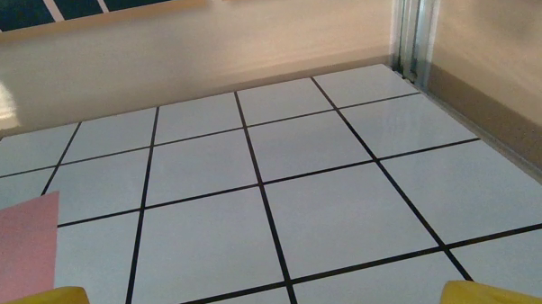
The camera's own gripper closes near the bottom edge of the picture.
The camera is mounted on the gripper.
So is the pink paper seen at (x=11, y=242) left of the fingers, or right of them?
Left
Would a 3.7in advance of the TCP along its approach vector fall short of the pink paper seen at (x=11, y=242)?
Yes
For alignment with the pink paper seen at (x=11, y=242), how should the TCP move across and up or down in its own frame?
Left: 7.8in / down: 4.1in
